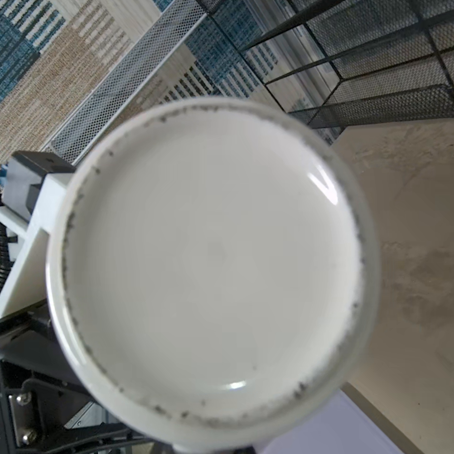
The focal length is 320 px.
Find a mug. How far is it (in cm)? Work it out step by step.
Pixel: (189, 203)
Opposite edges: (104, 406), (320, 139)
Apparent span = √((320 - 104)² + (406 - 139)²) = 343 px
Actual span ≈ 6.9 cm
Depth = focal length × actual span / apparent span = 320 × 6.9 / 343 = 6.4 cm
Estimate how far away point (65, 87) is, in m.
0.588
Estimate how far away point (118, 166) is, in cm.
6.5
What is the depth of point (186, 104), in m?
0.065
